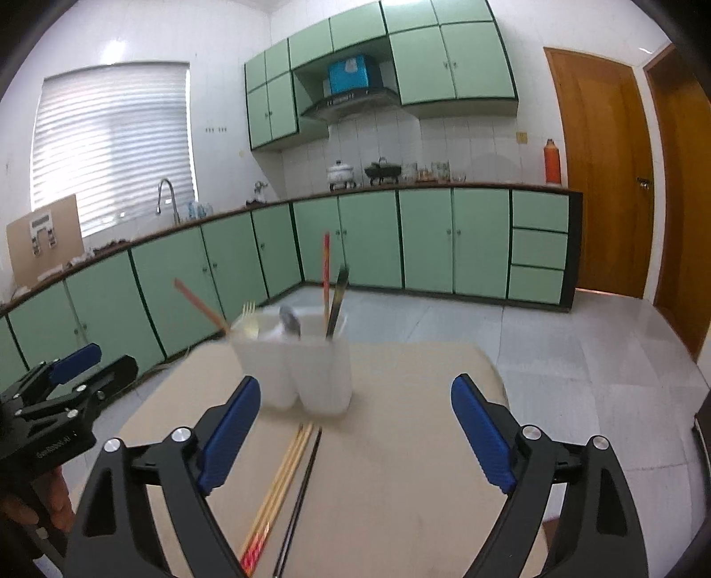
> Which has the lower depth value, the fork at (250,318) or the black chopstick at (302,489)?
black chopstick
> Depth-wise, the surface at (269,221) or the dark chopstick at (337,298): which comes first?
dark chopstick at (337,298)
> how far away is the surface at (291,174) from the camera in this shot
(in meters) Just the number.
2.68
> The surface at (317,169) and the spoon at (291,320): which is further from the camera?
surface at (317,169)
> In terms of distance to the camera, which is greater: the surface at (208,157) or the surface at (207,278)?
surface at (208,157)
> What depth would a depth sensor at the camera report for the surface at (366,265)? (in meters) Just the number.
2.05
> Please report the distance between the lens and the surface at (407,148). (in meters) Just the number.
2.00
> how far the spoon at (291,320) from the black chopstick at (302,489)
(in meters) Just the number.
0.20
